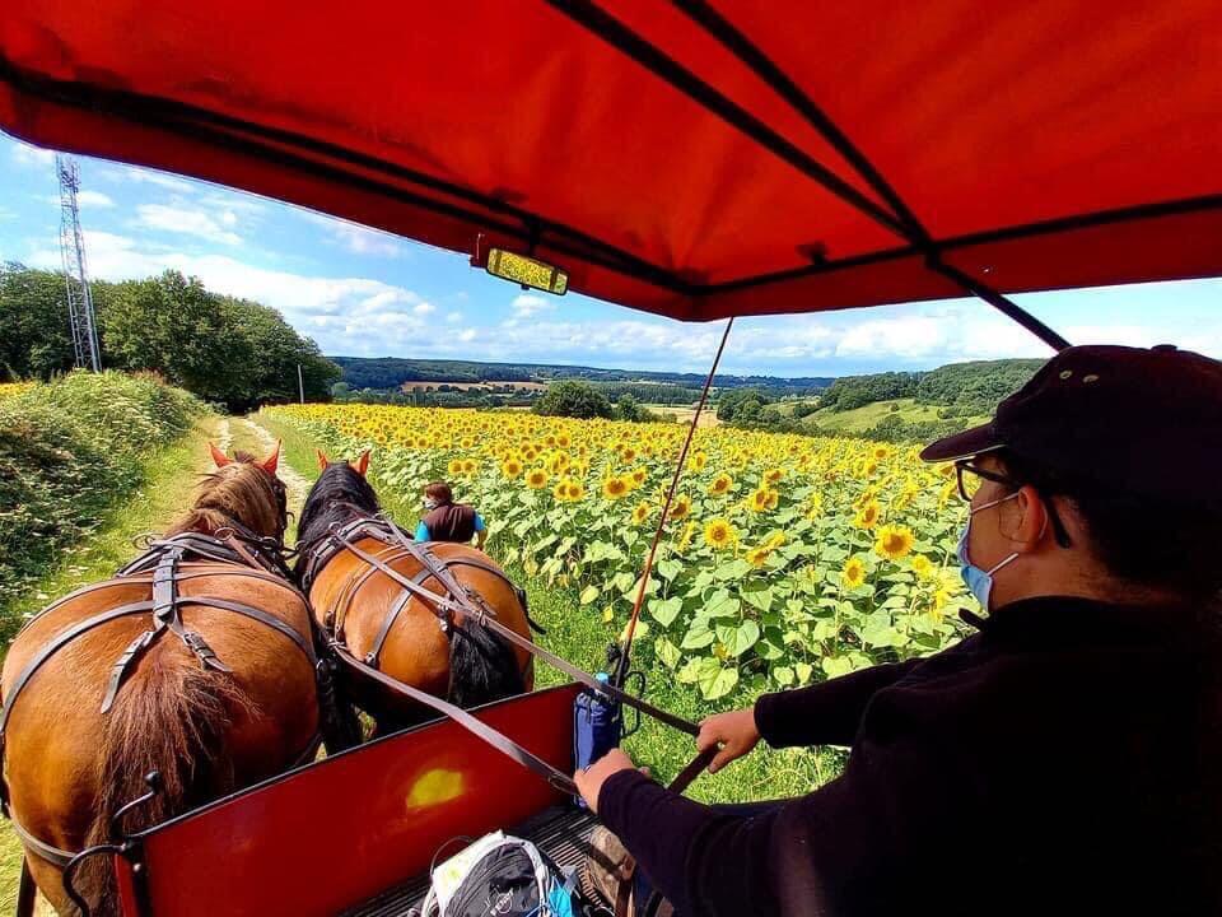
### For the white face mask and the blue bag, whose distance to the camera is larger?
blue bag

### Could you tell me the width of the blue bag? Use meters. A rough figure will do. Just the number.
0.08

### Compute the norm of the vector from the white face mask at 971,569 to the blue bag at 595,727. Use meters. A rough figure will do. Just the number.
0.57

